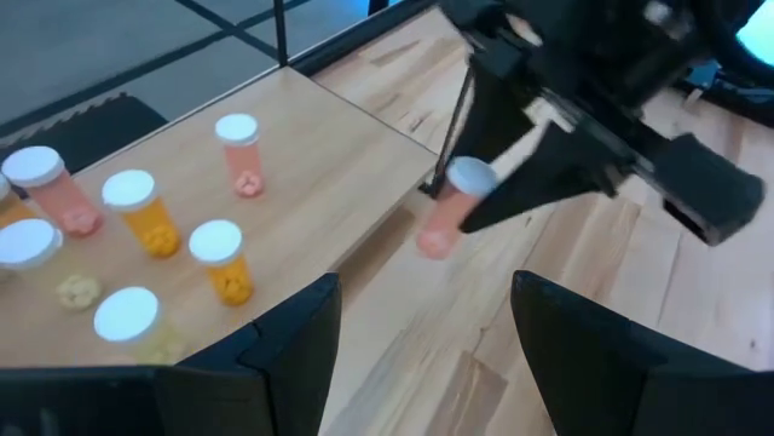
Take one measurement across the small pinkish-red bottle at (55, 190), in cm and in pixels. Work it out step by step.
Actual span ~ 2.4 cm
Edge pixels: (40, 206), (70, 176)
Span in the image = sqrt((70 - 40)**2 + (206 - 176)**2) = 42 px
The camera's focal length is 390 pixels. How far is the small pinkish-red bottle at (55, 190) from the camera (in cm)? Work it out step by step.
Depth = focal length * actual span / span in the image = 390 * 2.4 / 42 = 22.3 cm
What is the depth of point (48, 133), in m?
1.450
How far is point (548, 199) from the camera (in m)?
0.197
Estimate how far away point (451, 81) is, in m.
0.520
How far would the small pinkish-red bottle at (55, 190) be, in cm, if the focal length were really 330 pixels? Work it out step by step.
Depth = focal length * actual span / span in the image = 330 * 2.4 / 42 = 18.9 cm
